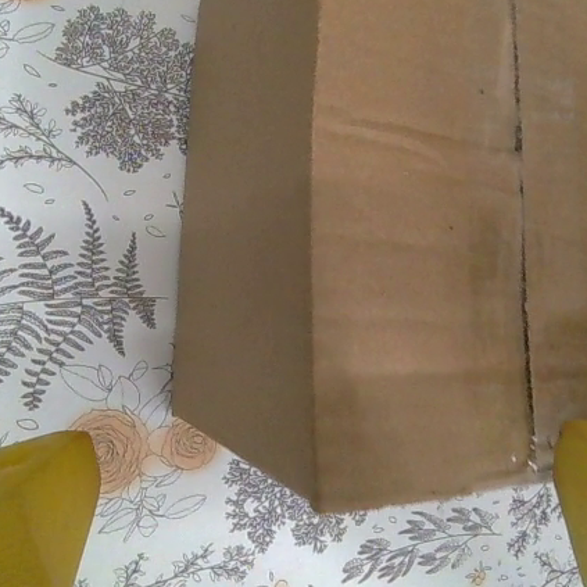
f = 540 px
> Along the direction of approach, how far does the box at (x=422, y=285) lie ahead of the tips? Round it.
That'd be 5 cm.
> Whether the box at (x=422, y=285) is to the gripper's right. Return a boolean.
True
